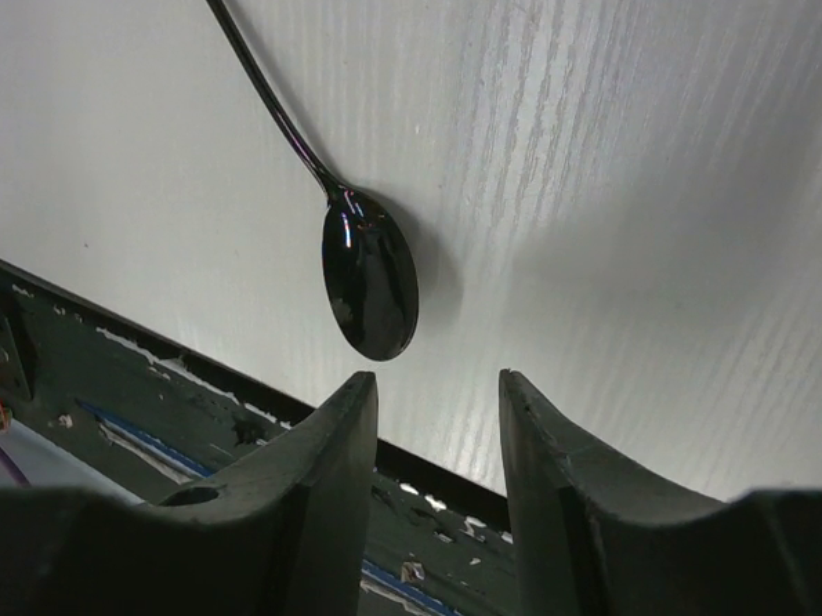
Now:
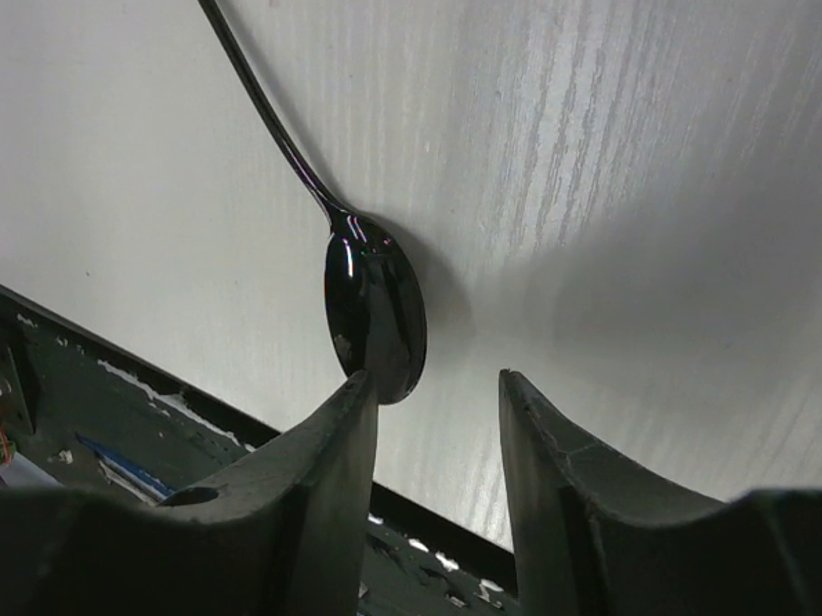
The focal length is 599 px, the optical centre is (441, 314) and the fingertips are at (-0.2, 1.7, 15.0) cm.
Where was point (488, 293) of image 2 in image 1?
[473, 261]
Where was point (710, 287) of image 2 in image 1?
[666, 255]
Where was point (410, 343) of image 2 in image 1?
[404, 308]
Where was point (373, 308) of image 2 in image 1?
[369, 276]
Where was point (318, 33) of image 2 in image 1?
[315, 22]
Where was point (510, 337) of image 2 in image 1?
[494, 301]
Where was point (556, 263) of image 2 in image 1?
[533, 234]
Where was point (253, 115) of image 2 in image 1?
[251, 97]
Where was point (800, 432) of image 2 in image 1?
[739, 379]
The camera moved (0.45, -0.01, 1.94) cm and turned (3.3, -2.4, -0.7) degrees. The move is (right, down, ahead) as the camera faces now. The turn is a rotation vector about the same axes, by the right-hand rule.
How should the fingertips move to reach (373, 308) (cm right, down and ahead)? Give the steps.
Same point in image 1: (369, 276)
Lens distortion: small
Corrected for the turn = (369, 276) rotated by (-3.3, 2.4, 0.7) degrees = (395, 310)
Disparity in x = 395 - 373 = 22 px
Pixels from centre = 395 - 441 = -46 px
Depth = (focal length * move right - pixels from centre * move ahead) / disparity = (599 * 0.45 - (-46) * 1.94) / 22 = (269.55 - (-89.24)) / 22 = 358.79 / 22 = 16.3 cm
Right of the camera = (x - centre x) * depth / focal length = (373 - 441) * 16.3 / 599 = -1.9 cm
Down from the camera = (y - centre y) * depth / focal length = (308 - 314) * 16.3 / 599 = -0.2 cm
From the fingertips = (right, down, depth) - fingertips = (-1.9, -0.2, 16.3) - (-0.2, 1.7, 15.0) = (-1.7, -1.9, 1.3) cm
Would the fingertips close on that exact spot? no
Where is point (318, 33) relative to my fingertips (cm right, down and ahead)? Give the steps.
Same point in image 1: (315, 22)
Lens distortion: small
Corrected for the turn = (315, 22) rotated by (-3.3, 2.4, 0.7) degrees = (347, 64)
Disparity in y = 64 - 33 = 31 px
Pixels from centre = 64 - 314 = -250 px
Depth = (focal length * move down - pixels from centre * move ahead) / disparity = (599 * (-0.01) - (-250) * 1.94) / 31 = (-5.99 - (-485)) / 31 = 479.01 / 31 = 15.5 cm
Right of the camera = (x - centre x) * depth / focal length = (318 - 441) * 15.5 / 599 = -3.2 cm
Down from the camera = (y - centre y) * depth / focal length = (33 - 314) * 15.5 / 599 = -7.3 cm
From the fingertips = (right, down, depth) - fingertips = (-3.2, -7.3, 15.5) - (-0.2, 1.7, 15.0) = (-3.0, -9.0, 0.5) cm
Would the fingertips close on that exact spot? no
